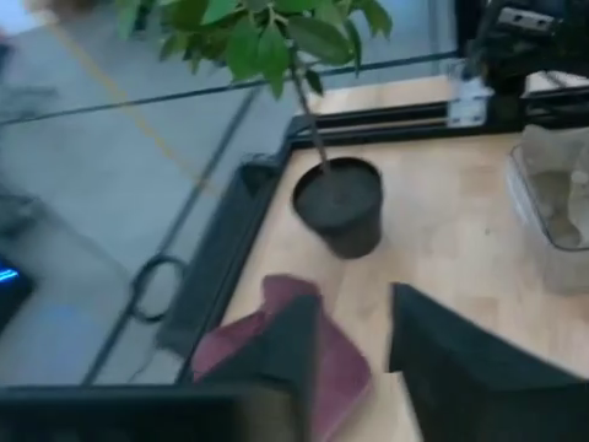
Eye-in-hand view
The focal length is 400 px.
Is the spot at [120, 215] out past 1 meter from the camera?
Yes.
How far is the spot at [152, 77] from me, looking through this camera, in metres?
3.71 meters.
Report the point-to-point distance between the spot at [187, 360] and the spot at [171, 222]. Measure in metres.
1.75 meters.
